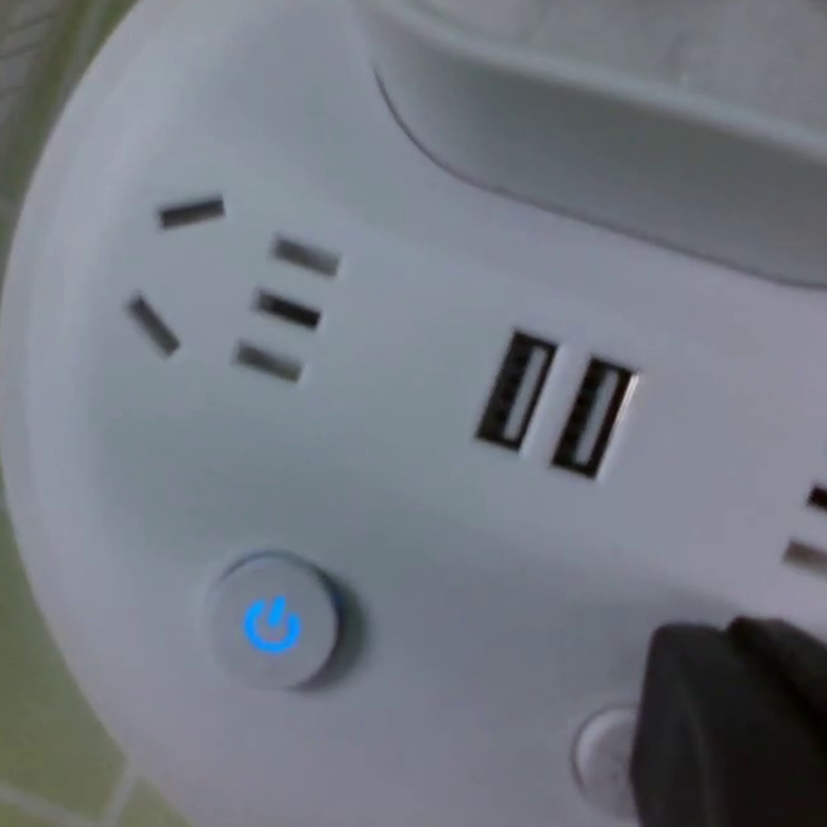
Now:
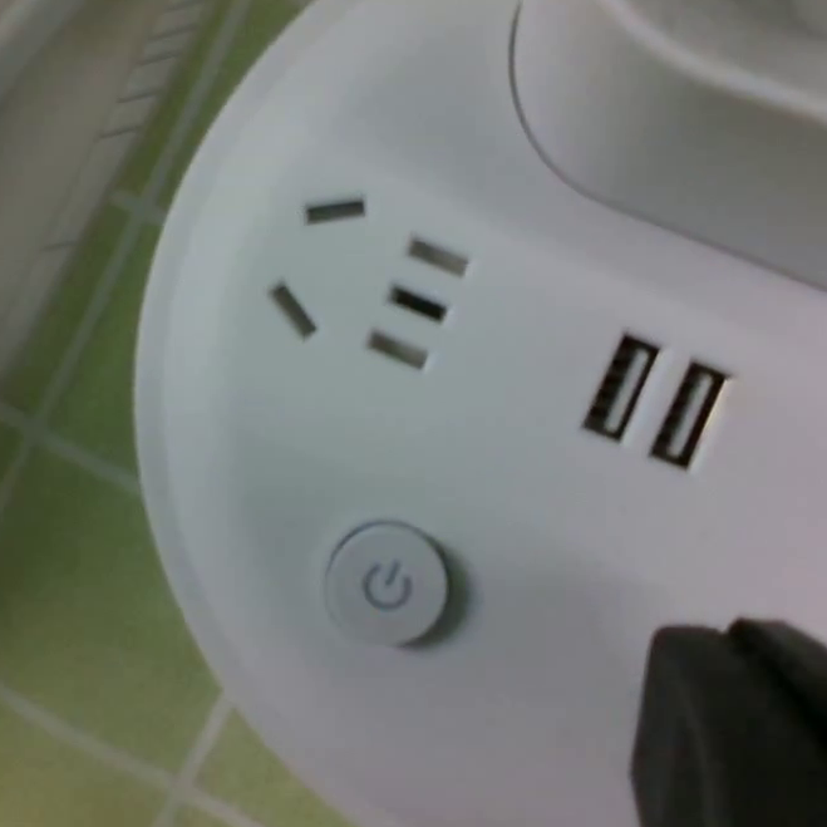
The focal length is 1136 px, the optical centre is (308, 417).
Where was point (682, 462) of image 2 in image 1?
[588, 470]
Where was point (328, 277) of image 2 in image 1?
[188, 287]
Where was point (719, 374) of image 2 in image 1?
[624, 370]
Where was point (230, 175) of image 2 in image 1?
[77, 179]
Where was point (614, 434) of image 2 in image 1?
[512, 443]
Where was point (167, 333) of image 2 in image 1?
[25, 357]
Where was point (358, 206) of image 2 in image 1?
[215, 207]
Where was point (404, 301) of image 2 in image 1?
[274, 309]
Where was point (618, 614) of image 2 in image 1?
[532, 641]
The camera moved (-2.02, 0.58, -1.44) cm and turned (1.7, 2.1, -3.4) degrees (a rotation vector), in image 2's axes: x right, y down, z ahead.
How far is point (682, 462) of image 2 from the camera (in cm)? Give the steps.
Match in image 1: (588, 470)
Lens distortion: small
With the camera's turn undone = (588, 470) rotated by (-1.7, -2.1, 3.4) degrees = (540, 518)
Shift in x = 540 - 682 = -142 px
Pixels from centre = 540 - 308 = 232 px
Depth = (focal length * move right - pixels from centre * move ahead) / shift = (1136 * (-2.02) - 232 * (-1.44)) / (-142) = (-2294.72 - (-334.08)) / (-142) = -1960.64 / (-142) = 13.8 cm
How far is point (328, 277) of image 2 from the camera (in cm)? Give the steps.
Match in image 1: (188, 287)
Lens distortion: small
With the camera's turn undone = (188, 287) rotated by (-1.7, -2.1, 3.4) degrees = (153, 312)
Shift in x = 153 - 328 = -175 px
Pixels from centre = 153 - 308 = -155 px
Depth = (focal length * move right - pixels from centre * move ahead) / shift = (1136 * (-2.02) - (-155) * (-1.44)) / (-175) = (-2294.72 - 223.2) / (-175) = -2517.92 / (-175) = 14.4 cm
